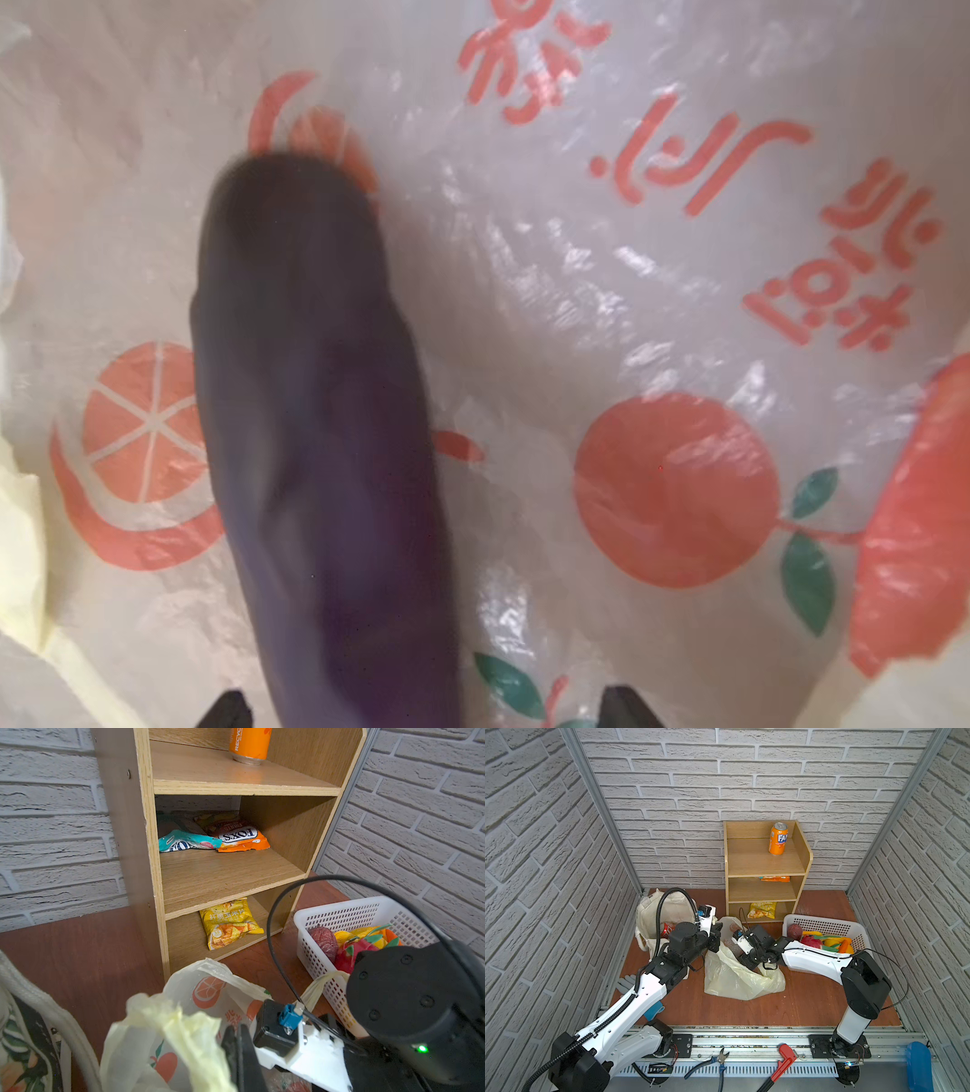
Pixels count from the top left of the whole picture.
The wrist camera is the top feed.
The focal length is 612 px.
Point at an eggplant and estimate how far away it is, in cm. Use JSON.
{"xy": [318, 409], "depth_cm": 12.5}
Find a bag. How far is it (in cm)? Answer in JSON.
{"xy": [675, 128], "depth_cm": 10.9}
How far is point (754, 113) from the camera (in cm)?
10.5
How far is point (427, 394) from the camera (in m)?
0.141
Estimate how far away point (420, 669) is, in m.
0.128
